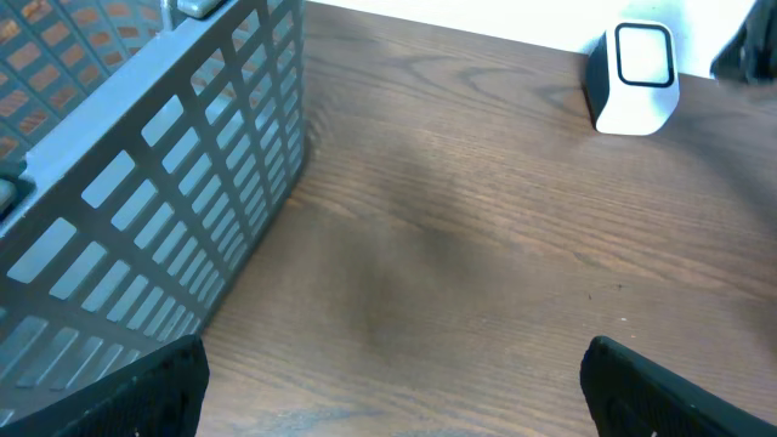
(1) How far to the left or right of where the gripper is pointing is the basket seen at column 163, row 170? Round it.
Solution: left 4in
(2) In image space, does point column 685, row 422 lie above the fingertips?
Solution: no
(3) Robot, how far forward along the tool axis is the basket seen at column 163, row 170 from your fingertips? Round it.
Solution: 5in
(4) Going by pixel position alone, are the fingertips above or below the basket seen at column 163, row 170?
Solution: below
